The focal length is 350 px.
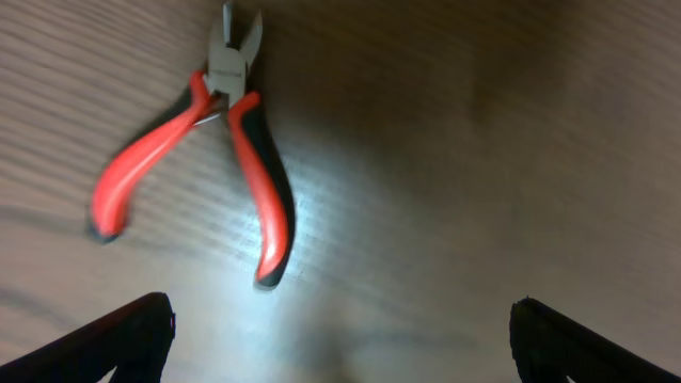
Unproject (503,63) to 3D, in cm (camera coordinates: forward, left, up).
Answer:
(13.0, -6.1, 4.8)

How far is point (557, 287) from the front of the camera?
6.44 inches

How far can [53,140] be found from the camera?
0.137 metres

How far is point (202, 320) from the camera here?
0.167 meters

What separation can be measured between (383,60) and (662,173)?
12.9 cm

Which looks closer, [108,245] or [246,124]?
[246,124]

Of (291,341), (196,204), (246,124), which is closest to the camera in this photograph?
(246,124)

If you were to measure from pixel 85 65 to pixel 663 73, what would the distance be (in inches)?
8.62

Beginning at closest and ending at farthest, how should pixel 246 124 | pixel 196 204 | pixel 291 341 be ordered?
pixel 246 124 < pixel 196 204 < pixel 291 341

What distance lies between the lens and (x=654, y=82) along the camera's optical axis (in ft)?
0.436

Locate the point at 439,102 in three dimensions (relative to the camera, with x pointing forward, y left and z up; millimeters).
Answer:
(134, -38, 34)

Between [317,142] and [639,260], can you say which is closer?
[317,142]

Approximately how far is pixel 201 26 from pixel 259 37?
0.069 feet

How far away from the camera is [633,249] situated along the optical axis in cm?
15.7

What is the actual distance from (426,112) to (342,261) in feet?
0.243

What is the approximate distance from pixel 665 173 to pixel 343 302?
0.496ft

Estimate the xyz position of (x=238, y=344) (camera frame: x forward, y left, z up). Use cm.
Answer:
(17.2, 5.1, -7.6)

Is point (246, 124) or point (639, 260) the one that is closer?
point (246, 124)

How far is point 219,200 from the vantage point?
0.480 feet

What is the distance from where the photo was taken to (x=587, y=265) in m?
0.160

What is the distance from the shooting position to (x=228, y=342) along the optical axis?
0.564 feet

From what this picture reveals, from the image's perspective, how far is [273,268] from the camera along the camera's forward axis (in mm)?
145

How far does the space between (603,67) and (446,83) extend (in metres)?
0.061
